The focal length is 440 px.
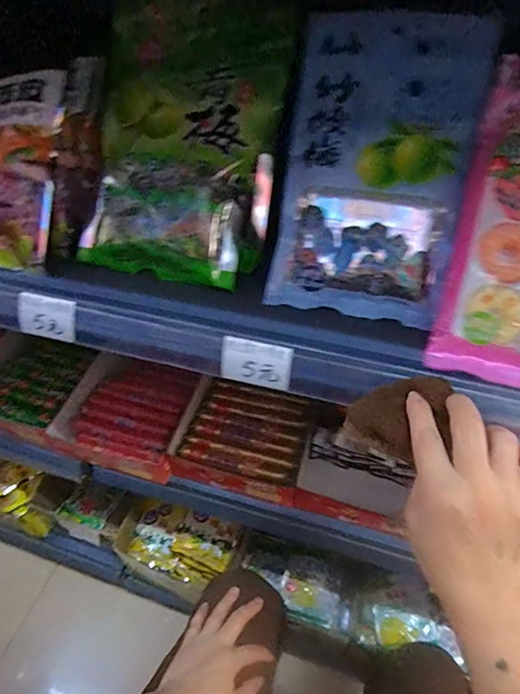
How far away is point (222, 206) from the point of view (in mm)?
415

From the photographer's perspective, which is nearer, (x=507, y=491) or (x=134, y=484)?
(x=507, y=491)

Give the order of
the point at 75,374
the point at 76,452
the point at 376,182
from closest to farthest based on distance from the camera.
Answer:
the point at 376,182 < the point at 76,452 < the point at 75,374

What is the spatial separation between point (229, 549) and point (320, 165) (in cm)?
70.9

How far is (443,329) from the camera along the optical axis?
1.185 feet

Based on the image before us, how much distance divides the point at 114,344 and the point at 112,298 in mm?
44

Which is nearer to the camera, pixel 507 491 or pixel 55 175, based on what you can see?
pixel 507 491

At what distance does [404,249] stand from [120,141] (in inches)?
11.83

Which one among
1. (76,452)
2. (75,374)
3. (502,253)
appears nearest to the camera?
(502,253)

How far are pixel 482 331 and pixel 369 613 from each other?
69.6 cm

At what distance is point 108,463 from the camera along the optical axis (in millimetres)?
690

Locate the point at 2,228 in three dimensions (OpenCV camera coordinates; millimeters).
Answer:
(-254, -116, 437)

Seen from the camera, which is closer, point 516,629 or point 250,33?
point 516,629

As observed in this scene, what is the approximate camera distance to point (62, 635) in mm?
1006

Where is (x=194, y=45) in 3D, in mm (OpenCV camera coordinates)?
(-61, -282, 418)

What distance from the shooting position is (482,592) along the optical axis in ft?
0.877

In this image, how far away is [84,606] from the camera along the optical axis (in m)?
1.022

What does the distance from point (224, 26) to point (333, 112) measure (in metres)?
0.130

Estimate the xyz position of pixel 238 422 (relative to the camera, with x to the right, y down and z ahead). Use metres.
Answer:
(-0.035, 0.123, 0.712)

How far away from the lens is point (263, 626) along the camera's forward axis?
2.048 feet

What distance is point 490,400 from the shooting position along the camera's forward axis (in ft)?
1.158

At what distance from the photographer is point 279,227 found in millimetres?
425

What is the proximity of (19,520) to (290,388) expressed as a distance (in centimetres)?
79.2
